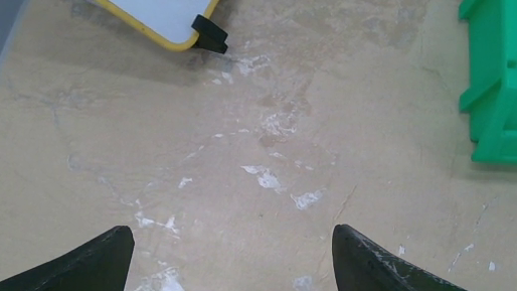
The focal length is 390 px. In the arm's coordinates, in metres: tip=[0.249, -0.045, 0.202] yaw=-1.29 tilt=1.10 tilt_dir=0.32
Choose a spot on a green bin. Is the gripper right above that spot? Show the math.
Green bin: pixel (510, 104)
Going straight down, the gripper lands at: (259, 256)
Gap right in the picture ≈ 0.180 m
Gap up in the picture ≈ 0.098 m
Picture right, in the arm's axes = (cos(yaw), sin(yaw)) = (cos(-1.29), sin(-1.29)) = (0.277, -0.961)
Picture up, in the arm's axes = (-sin(yaw), cos(yaw)) = (0.961, 0.277)
Move = gap right × picture right + gap up × picture up = 0.180 × (0.277, -0.961) + 0.098 × (0.961, 0.277) = (0.144, -0.146) m
Goal = tip + move = (0.249, -0.045) + (0.144, -0.146) = (0.393, -0.191) m
Distance to move = √(0.144² + (-0.146)²) = 0.205 m
Lined up (within 0.02 m)? 0.205 ≥ 0.02, so no
